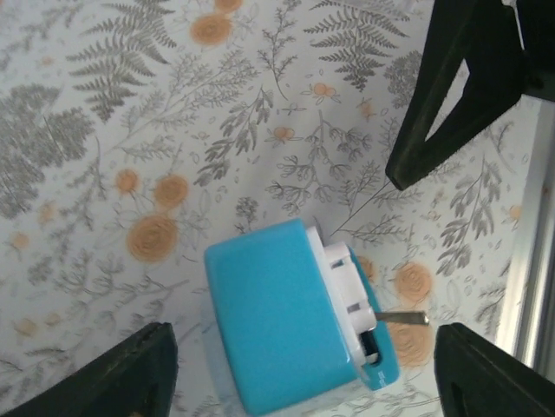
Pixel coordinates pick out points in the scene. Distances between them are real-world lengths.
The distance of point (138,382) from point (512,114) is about 35.7 centimeters.
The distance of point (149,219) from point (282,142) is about 12.6 centimeters.
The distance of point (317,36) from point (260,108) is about 9.8 centimeters.
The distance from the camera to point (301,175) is 31.0 centimeters.
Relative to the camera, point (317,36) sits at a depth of 36.2 centimeters.
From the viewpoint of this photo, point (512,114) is 31.8 centimeters away.
